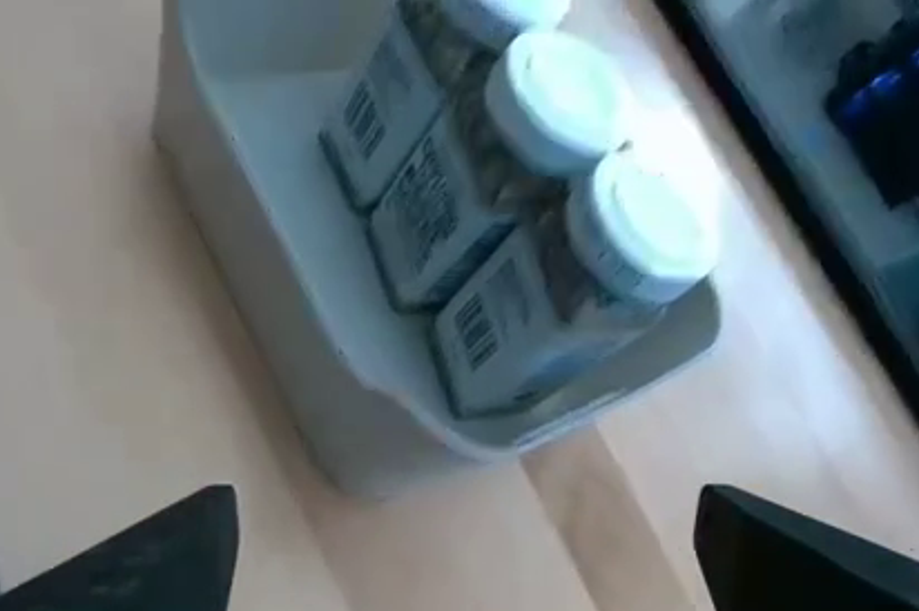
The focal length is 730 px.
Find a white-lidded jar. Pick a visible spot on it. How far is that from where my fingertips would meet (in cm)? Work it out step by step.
Where the fingertips would meet: pixel (479, 523), depth ≈ 10.9 cm
White-lidded jar: pixel (527, 134), depth ≈ 20.5 cm
Ahead = object depth − fingertip depth = 20.5 − 10.9 = 9.6 cm
Right of the fingertips ≈ 2.3 cm
Down from the fingertips ≈ -9.3 cm
Straight-line distance = √(ahead² + right² + down²) = √(9.6² + 2.3² + (-9.3)²) = 13.6 cm
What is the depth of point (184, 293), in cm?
25.7
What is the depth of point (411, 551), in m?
0.257
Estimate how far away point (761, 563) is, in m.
0.096
